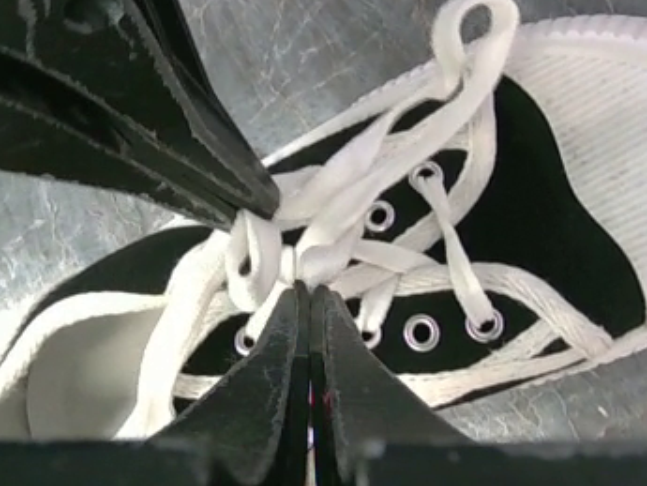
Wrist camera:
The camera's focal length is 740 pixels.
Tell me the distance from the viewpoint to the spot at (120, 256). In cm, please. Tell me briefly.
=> The spot at (120, 256) is at a depth of 20.4cm.
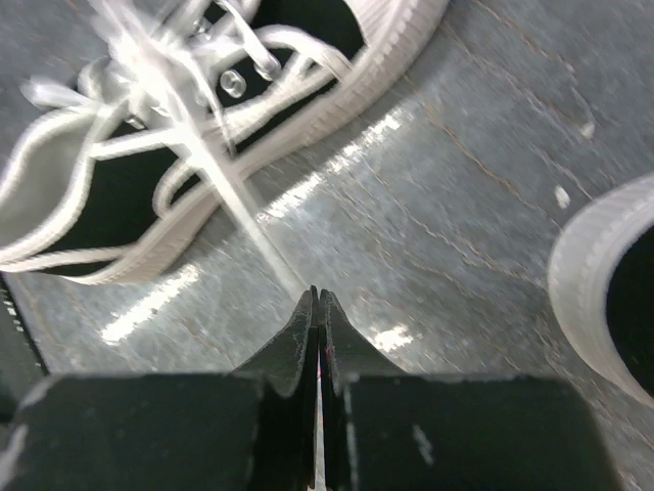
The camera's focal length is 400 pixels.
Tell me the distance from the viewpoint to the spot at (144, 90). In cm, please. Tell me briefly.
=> The spot at (144, 90) is at a depth of 15.5cm.
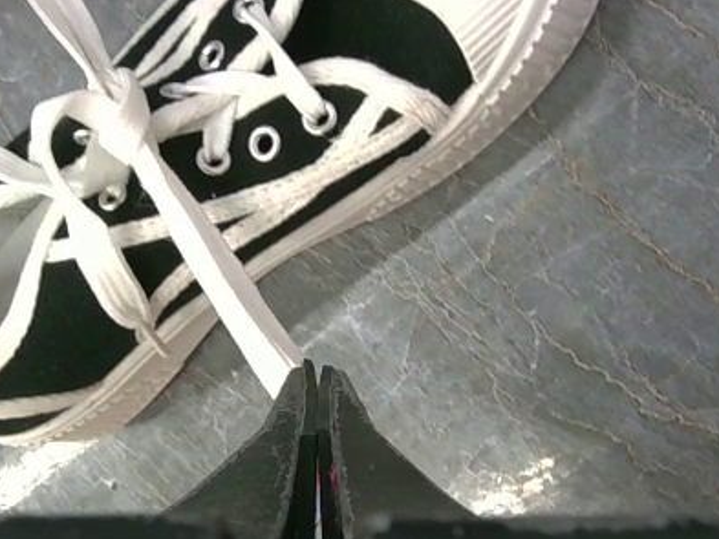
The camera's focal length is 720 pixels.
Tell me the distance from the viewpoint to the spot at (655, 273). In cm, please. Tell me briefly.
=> The spot at (655, 273) is at a depth of 19.3cm.
